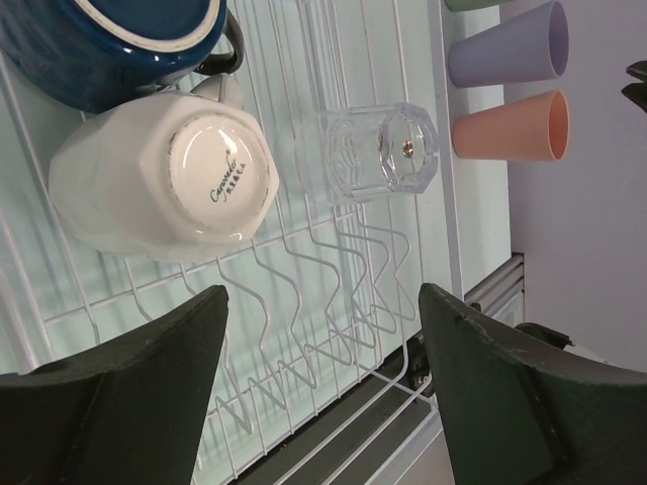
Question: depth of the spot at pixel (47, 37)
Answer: Approx. 160 mm.

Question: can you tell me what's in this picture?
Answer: a dark two-fingered gripper is over a white wire dish rack holding a blue mug, a cream mug and a clear cup, with some pastel cups off to the side.

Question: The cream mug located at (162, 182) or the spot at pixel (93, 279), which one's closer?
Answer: The cream mug located at (162, 182).

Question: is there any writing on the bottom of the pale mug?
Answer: yes, there is

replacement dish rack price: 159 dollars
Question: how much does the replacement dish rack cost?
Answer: it costs 159 dollars.

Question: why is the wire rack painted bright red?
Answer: it's not red, it's white

